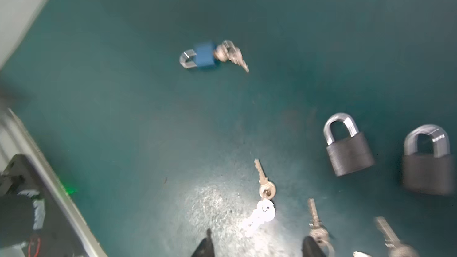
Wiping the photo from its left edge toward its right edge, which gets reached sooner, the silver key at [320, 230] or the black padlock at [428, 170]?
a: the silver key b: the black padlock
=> a: the silver key
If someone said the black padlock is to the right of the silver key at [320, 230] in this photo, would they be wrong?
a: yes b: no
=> b: no
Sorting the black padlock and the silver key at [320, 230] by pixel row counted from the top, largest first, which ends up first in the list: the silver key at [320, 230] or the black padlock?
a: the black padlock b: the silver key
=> b: the silver key
